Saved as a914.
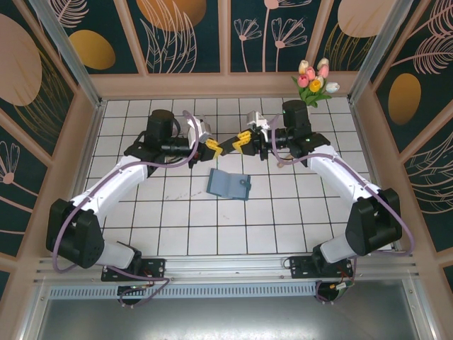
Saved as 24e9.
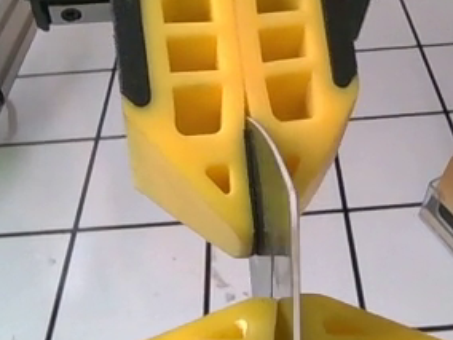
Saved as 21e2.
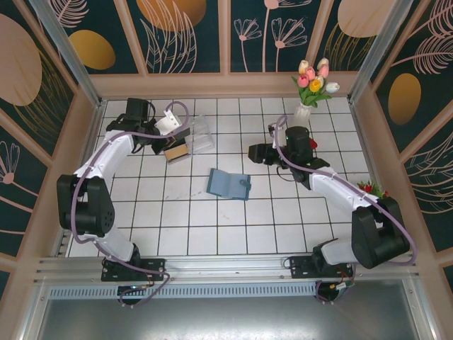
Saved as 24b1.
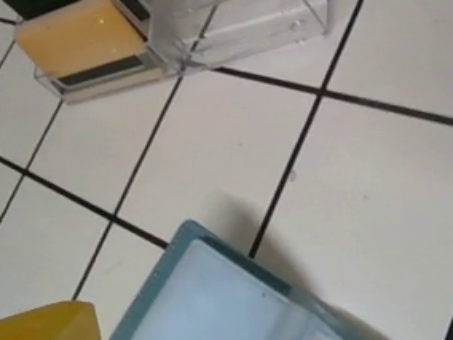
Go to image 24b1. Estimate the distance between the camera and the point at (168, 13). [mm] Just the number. 377
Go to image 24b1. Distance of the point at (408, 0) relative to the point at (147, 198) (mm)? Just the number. 175
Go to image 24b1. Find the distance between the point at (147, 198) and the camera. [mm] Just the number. 356
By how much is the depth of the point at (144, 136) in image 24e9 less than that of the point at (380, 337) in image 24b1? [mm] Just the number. 123
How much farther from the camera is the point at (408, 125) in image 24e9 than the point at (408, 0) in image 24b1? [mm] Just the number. 223
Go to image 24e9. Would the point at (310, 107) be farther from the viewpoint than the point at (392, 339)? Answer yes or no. Yes
